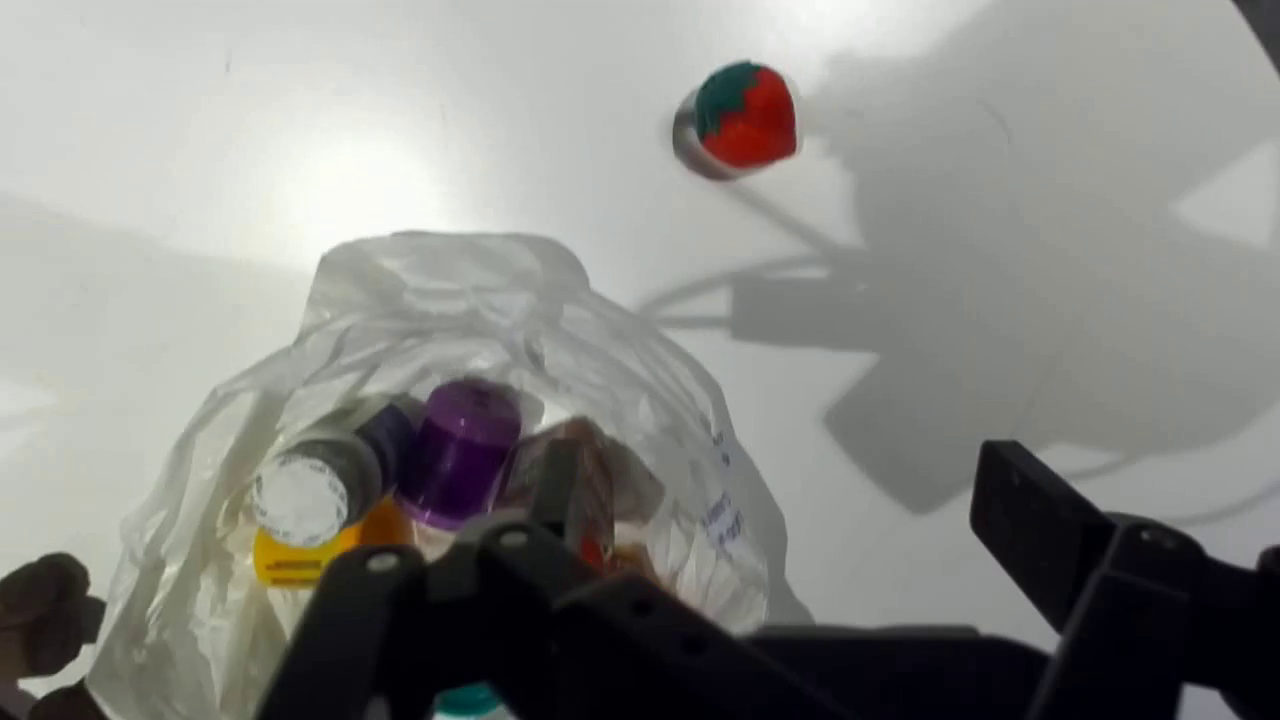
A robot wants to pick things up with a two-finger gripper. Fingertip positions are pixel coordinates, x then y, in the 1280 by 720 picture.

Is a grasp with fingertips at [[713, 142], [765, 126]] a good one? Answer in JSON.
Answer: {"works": false, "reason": "too_narrow"}

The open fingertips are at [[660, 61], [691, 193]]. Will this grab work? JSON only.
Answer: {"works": false, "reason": "slips"}

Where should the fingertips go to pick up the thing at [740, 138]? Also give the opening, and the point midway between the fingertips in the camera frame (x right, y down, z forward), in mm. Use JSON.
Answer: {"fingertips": [[713, 46], [755, 191]], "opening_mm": 66, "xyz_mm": [41, -110, 330]}

